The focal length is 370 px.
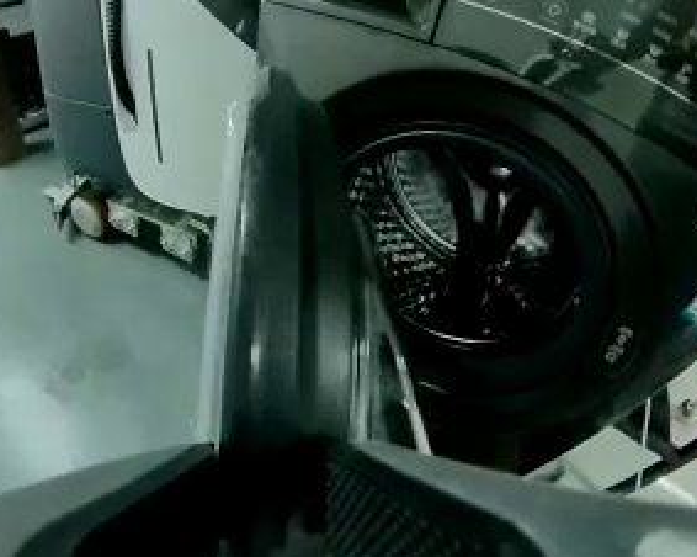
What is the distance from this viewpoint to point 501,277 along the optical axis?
2.588ft

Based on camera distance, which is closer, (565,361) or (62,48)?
(565,361)

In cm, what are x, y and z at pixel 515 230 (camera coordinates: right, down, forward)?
(35.6, -9.8, 78.1)

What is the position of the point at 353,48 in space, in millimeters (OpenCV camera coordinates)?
(12, -220, 324)

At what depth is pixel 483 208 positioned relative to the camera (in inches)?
31.00

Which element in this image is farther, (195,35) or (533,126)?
(195,35)

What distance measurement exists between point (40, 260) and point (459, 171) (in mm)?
1102

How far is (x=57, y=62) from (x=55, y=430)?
2.639 ft

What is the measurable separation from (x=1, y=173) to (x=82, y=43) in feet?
2.955

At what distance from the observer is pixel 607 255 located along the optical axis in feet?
1.098

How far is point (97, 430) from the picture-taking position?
0.611 meters

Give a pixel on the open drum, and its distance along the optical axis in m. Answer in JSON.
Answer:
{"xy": [493, 242], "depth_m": 0.821}

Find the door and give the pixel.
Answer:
(282, 267)

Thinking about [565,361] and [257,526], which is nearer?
[257,526]

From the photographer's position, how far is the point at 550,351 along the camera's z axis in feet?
1.382

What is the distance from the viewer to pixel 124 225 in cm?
87.3

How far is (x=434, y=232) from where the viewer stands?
2.838 feet

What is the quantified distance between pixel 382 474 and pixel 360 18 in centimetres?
36.1

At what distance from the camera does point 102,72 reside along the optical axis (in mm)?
567
